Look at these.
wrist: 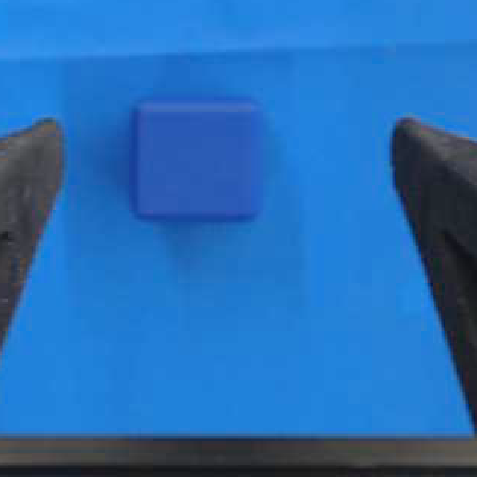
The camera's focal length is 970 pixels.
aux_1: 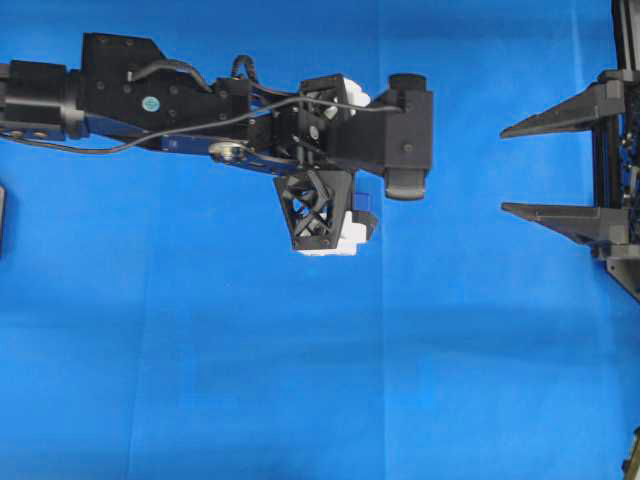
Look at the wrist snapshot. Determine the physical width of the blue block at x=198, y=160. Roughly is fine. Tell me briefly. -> It's about 0.04 m across.
